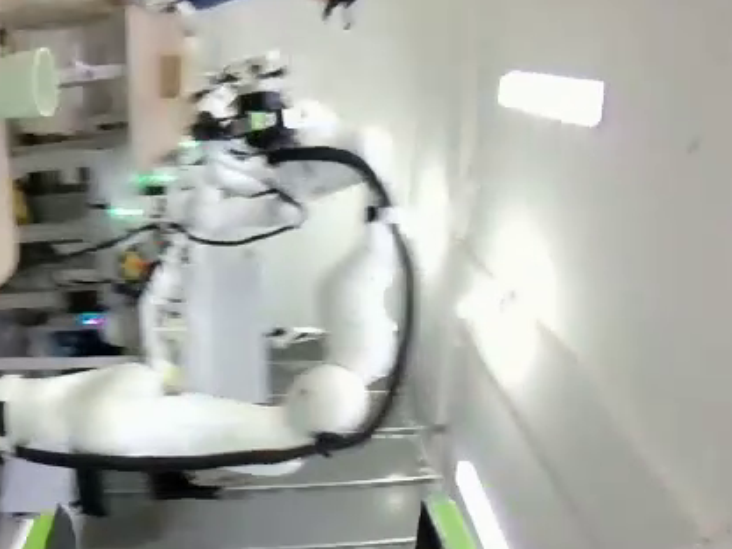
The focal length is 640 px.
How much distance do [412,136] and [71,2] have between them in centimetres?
313.0

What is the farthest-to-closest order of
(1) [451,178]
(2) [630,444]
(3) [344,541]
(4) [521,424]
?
(1) [451,178]
(3) [344,541]
(4) [521,424]
(2) [630,444]

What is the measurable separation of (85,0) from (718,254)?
7.743 feet

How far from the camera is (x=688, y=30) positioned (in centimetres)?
176.7

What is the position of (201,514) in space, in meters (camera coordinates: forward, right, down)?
(3.876, -1.062, 1.567)

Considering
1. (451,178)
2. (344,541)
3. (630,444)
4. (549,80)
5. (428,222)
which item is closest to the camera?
(630,444)

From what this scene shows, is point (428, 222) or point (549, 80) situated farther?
point (428, 222)

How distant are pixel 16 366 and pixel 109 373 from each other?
5.934 feet

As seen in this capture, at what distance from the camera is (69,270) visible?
7.802 ft

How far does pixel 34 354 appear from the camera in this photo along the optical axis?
293.8 cm

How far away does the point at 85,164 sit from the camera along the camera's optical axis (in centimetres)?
215.2

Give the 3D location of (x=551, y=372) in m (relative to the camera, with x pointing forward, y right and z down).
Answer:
(2.851, 0.863, 0.437)

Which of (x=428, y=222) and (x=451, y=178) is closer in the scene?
(x=451, y=178)

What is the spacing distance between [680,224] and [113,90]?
329.4 centimetres

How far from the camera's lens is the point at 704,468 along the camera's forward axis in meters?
1.763

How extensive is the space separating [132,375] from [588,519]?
2.166 m

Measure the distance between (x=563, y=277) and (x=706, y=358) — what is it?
3.358 feet

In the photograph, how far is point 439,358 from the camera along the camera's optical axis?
474.0 cm

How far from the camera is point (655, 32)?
1.949m

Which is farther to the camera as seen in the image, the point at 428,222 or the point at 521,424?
the point at 428,222

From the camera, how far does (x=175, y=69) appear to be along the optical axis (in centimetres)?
249.1

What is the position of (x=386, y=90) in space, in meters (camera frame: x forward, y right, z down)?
(4.753, 0.170, -1.402)

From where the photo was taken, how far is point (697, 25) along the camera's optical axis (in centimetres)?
172.0
